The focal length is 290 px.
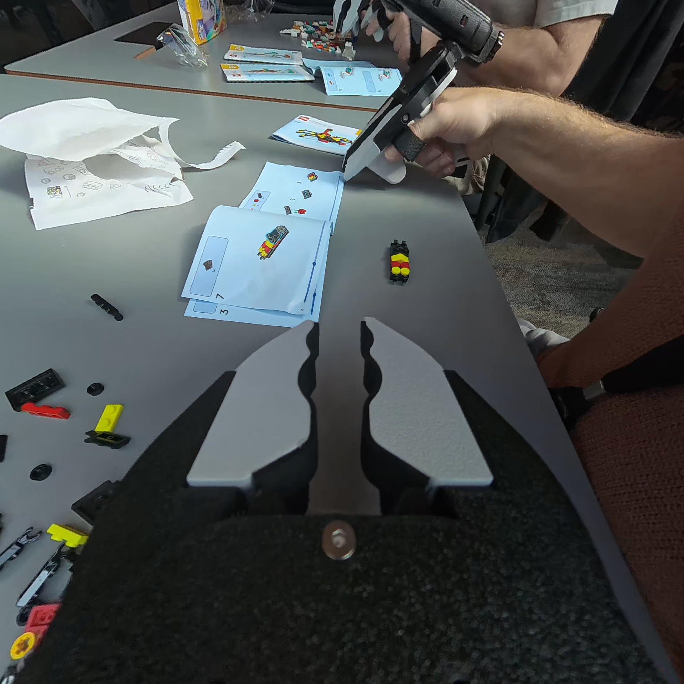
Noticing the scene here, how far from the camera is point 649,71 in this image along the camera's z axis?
0.666 metres

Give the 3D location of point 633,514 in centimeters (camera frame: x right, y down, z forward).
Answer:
(15.2, 9.0, 15.0)

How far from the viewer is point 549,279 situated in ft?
4.672

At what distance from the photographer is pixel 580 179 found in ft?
0.995

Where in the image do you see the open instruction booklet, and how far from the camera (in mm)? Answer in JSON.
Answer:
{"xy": [259, 259], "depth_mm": 240}

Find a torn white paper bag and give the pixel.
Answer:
(92,159)

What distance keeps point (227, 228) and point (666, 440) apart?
31.7 centimetres

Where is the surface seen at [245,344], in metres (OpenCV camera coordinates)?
(-0.071, 0.002, 0.210)

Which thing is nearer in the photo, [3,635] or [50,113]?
[3,635]

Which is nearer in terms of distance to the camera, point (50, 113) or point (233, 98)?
point (50, 113)

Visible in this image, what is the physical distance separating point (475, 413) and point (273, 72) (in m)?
0.794

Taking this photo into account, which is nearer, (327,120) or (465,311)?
(465,311)

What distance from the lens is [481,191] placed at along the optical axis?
2.877ft

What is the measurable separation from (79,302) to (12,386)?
2.82 inches

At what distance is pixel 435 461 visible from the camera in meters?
0.067

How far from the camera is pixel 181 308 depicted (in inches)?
8.83

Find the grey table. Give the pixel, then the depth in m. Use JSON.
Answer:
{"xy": [425, 333], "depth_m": 0.230}

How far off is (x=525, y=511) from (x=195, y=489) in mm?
68

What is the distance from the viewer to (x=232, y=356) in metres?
0.203

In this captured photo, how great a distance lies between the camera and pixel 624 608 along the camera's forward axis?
0.452 ft
